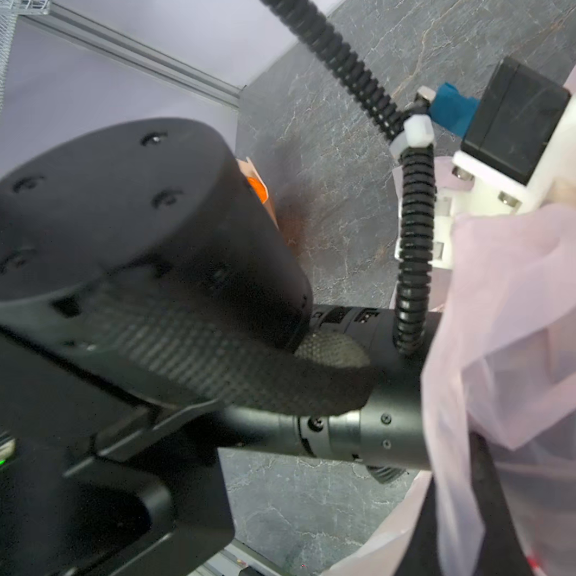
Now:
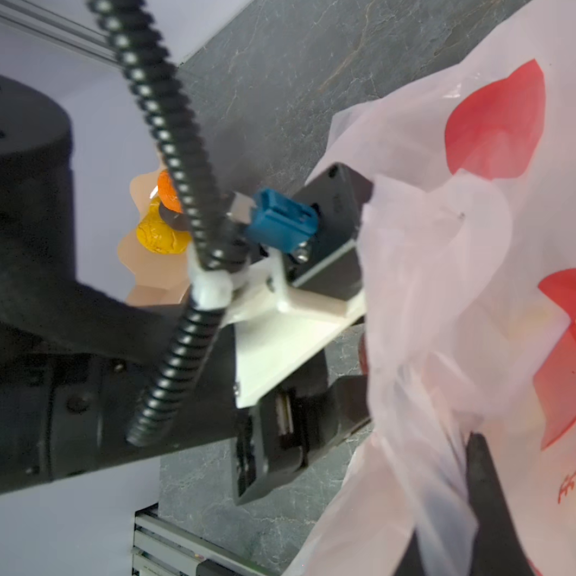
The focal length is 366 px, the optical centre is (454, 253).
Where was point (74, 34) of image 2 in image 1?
[158, 62]
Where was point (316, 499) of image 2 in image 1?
[358, 519]
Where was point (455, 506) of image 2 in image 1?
moved
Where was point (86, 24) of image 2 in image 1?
[169, 53]
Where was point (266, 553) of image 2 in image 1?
[306, 568]
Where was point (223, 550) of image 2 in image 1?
[264, 559]
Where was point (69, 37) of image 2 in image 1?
[152, 64]
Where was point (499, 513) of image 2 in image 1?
on the gripper
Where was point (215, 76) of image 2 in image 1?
[276, 99]
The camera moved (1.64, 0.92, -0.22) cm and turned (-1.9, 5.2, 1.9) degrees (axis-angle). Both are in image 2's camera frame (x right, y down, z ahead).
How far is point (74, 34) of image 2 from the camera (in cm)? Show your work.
Same point in image 1: (158, 62)
Lens distortion: small, but non-square pixels can throw off triangulation
Depth: about 58.6 cm
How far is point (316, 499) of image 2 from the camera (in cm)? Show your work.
Same point in image 1: (358, 519)
Lens distortion: small, but non-square pixels can throw off triangulation
Depth: about 37.5 cm
